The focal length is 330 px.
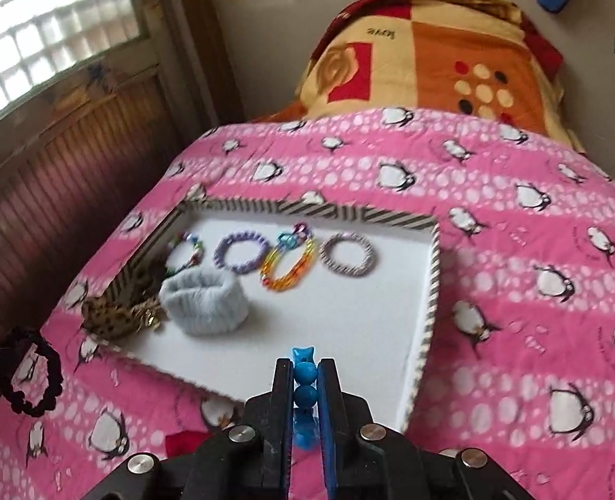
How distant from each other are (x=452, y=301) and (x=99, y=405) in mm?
359

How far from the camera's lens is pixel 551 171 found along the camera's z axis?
1.225ft

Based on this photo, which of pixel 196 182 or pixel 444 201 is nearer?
pixel 444 201

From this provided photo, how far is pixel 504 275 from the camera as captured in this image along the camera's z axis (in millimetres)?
292

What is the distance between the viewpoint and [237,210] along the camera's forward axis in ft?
1.32

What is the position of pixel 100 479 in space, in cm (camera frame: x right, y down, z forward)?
(-18.3, 19.6, 19.0)

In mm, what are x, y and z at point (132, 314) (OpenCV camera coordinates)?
(-183, 64, 303)

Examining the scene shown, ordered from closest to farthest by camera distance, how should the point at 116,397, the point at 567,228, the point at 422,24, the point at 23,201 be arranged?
1. the point at 116,397
2. the point at 567,228
3. the point at 23,201
4. the point at 422,24

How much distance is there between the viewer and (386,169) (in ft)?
1.43

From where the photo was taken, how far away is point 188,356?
0.914ft

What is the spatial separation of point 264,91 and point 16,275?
2.493 ft

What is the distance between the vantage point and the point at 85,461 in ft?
0.67

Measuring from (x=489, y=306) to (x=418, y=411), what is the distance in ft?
0.41

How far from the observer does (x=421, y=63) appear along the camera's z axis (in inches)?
20.30

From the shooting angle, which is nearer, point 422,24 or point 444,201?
point 444,201

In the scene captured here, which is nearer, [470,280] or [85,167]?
[470,280]

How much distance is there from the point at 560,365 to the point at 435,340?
0.411ft

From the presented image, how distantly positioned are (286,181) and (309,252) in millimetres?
159

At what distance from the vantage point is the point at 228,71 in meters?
0.81

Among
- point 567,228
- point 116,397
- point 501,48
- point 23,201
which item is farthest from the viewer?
point 501,48

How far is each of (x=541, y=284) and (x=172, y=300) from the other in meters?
0.36

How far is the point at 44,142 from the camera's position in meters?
0.41

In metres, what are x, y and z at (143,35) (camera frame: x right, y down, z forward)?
(-0.361, -0.503, 0.559)
